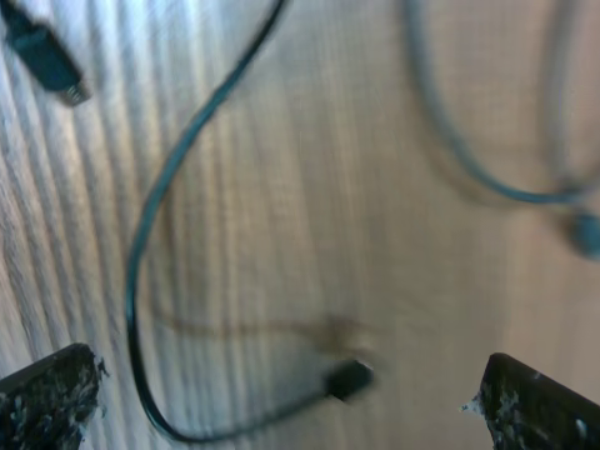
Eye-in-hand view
The distance from the camera to the point at x=74, y=191 is 0.117 m.
The distance from the camera to the point at x=451, y=259 is 0.178 m.
The distance from the camera to the point at x=298, y=420 is 0.171 m.
